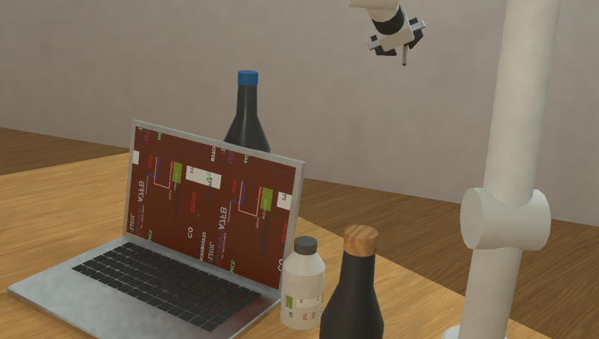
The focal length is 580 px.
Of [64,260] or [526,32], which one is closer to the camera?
[526,32]

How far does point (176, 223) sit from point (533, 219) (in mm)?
527

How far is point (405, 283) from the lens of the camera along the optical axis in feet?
2.946

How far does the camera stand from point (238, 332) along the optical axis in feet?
2.410

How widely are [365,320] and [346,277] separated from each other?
0.043 metres

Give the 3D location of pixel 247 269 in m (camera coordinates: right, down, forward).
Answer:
(-0.075, 0.145, 0.842)

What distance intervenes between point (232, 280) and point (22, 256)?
0.341 m

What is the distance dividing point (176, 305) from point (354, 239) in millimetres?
368

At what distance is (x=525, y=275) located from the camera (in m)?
2.700

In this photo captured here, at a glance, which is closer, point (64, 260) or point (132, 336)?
point (132, 336)

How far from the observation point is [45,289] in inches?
31.50

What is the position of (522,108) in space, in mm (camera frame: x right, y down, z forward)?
(228, -62, 594)

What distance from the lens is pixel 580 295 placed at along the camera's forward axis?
2558mm

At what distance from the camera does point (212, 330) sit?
2.404 feet

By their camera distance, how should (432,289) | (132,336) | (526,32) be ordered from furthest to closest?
(432,289) > (132,336) > (526,32)

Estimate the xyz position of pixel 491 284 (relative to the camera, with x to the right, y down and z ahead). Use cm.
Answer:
(21.4, 12.8, 64.7)

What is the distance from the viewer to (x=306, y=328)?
767 millimetres

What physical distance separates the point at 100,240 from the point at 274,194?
1.154 ft

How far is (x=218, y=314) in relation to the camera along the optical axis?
76.7 cm

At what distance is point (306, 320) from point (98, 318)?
266 mm

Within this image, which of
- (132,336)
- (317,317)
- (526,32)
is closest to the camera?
(526,32)

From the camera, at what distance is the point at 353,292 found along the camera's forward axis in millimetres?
521
